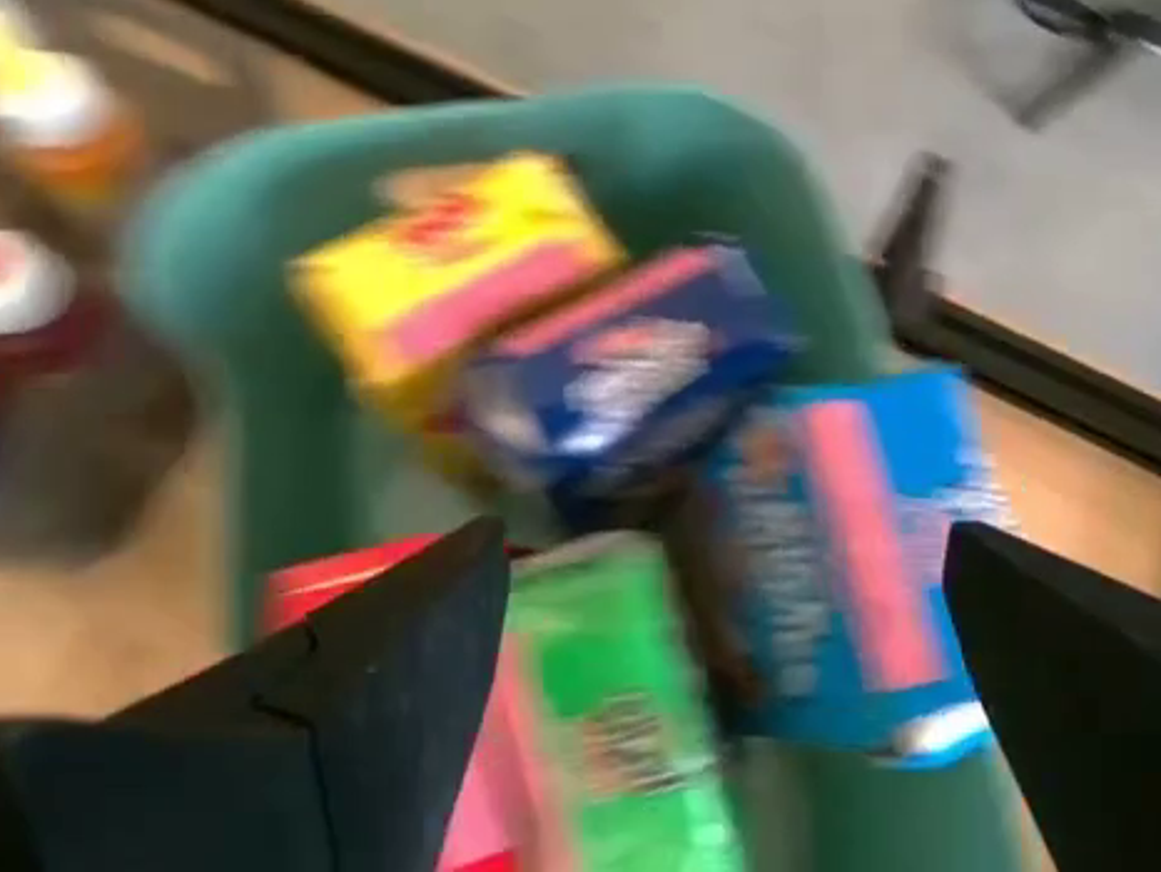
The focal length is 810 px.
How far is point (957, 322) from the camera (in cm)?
32.1
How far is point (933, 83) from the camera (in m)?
1.407
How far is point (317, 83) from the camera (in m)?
0.358
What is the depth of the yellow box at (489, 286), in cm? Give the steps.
Actual span ~ 7.3 cm
Edge pixels: (356, 382), (591, 214)
Span in the image = sqrt((591 - 356)**2 + (382 - 214)**2) = 289 px
Distance = focal length * actual span / span in the image = 810 * 7.3 / 289 = 20.5 cm
